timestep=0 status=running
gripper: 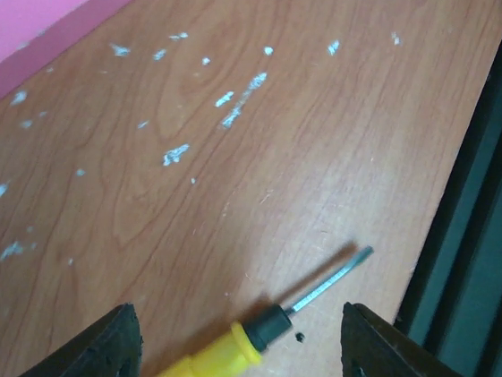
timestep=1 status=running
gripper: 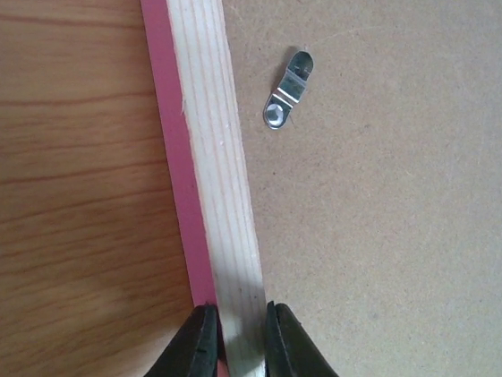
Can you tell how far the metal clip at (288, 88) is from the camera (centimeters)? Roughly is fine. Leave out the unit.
11
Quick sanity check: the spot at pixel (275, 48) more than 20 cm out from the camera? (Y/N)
N.
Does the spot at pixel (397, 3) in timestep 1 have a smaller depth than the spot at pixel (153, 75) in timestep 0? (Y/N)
Y.
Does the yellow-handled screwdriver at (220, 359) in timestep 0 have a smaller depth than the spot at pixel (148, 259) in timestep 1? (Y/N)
N.
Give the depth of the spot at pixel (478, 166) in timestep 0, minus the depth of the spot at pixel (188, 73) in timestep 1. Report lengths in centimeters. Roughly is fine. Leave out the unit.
10
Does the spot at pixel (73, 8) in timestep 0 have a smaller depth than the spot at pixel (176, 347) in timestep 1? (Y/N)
N.
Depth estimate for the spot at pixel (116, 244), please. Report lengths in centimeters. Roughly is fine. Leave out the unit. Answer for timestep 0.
15
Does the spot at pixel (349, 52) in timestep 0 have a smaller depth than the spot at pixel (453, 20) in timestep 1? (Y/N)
N.
